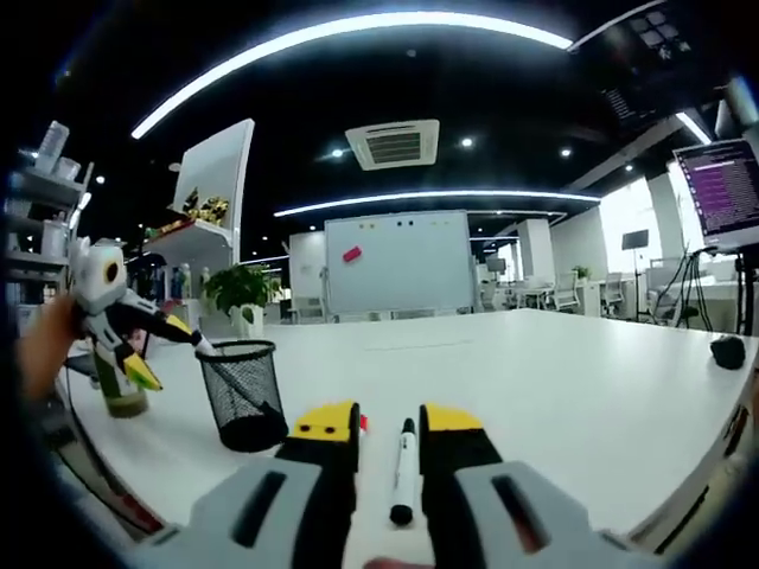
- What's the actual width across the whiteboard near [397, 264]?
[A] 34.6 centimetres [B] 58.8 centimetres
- [B] 58.8 centimetres
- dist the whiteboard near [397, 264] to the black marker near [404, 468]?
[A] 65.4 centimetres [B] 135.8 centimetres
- [B] 135.8 centimetres
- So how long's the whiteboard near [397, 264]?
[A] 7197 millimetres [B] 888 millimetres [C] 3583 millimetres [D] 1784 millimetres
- [B] 888 millimetres
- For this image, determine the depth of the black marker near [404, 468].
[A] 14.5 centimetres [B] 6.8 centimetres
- [A] 14.5 centimetres
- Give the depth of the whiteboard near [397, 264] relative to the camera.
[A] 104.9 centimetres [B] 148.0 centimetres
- [B] 148.0 centimetres
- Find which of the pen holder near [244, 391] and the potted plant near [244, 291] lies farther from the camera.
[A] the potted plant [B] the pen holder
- [A] the potted plant
